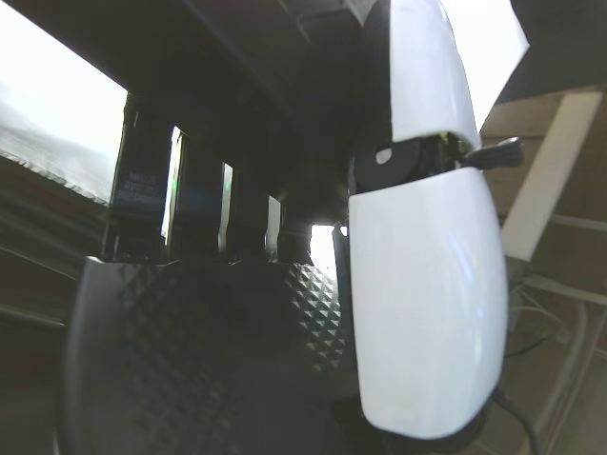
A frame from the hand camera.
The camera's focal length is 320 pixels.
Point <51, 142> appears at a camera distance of 32.1 centimeters.
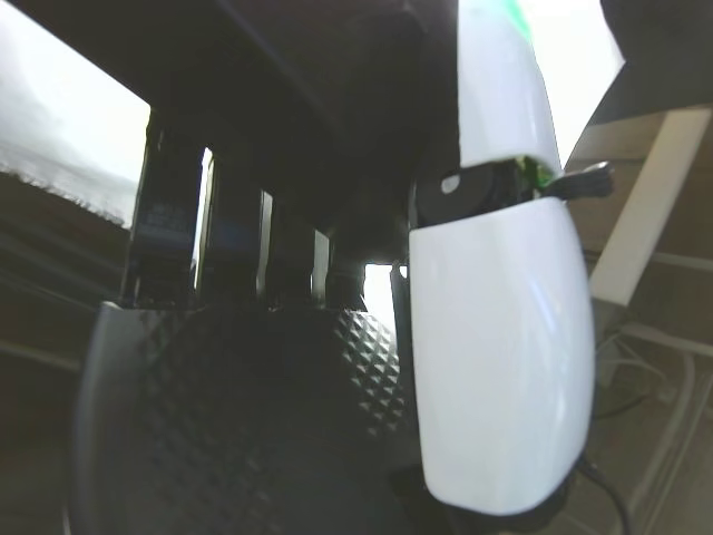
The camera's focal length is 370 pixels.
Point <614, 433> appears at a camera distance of 188.6 centimeters.
